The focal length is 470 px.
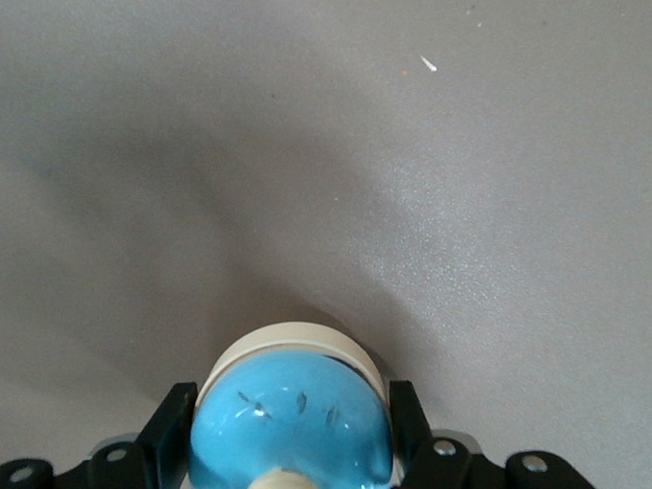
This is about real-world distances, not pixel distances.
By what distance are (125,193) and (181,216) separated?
0.76 inches

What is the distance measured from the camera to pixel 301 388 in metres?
0.12

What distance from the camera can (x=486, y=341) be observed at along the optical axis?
0.538ft

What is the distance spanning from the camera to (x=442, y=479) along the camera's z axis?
0.10 metres

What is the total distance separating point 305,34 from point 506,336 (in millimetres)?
123

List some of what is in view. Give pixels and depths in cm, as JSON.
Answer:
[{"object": "blue bell", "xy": [294, 422], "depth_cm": 11.7}]

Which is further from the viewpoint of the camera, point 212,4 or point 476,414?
point 476,414

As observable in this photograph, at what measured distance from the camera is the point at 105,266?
15.5cm

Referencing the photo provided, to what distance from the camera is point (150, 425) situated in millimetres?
127

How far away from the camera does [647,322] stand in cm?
16.6

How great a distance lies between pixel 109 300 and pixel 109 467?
0.207 ft

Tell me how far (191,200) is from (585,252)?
0.14 m

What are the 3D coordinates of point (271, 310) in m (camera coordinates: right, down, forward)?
(-0.018, 0.022, 0.159)

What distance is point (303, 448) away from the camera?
0.379ft

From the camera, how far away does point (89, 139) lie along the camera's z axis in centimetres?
14.9

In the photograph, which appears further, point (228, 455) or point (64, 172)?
point (64, 172)

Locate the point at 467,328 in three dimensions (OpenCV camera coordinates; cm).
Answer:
(4.9, 2.9, 16.3)
